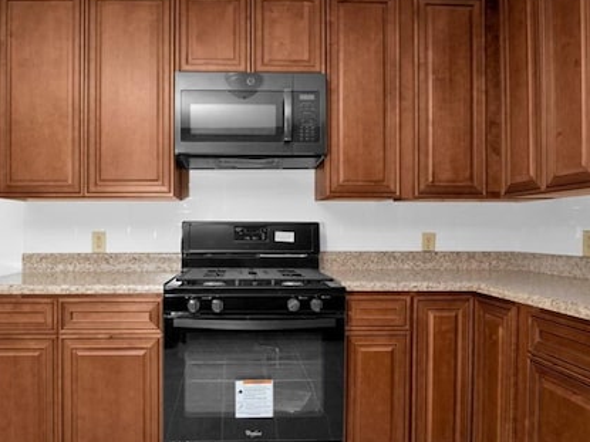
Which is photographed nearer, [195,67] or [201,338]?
[201,338]

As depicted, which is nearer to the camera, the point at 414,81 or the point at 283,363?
the point at 283,363

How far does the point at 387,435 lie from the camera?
7.46ft

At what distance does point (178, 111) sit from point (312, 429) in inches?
61.6

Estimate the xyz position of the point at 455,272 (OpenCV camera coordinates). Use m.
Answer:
(0.88, 0.28, 2.89)

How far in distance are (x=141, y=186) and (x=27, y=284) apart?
2.26 feet

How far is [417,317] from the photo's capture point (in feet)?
7.55

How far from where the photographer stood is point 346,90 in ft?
8.43

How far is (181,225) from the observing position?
9.07 ft

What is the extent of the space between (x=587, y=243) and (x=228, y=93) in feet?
5.95

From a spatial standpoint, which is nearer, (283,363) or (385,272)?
(283,363)

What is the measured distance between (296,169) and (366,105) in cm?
52

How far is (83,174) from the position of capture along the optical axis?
2417mm

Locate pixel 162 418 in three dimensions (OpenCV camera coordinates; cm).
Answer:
(-57, 85, 211)

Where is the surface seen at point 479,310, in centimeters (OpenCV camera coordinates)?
(79, 39, 228)

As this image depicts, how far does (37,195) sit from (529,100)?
7.65 feet

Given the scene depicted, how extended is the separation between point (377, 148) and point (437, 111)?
1.17 feet

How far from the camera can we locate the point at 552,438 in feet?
5.94

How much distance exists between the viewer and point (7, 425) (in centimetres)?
208

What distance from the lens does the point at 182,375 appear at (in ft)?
6.82

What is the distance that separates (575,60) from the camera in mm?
2085
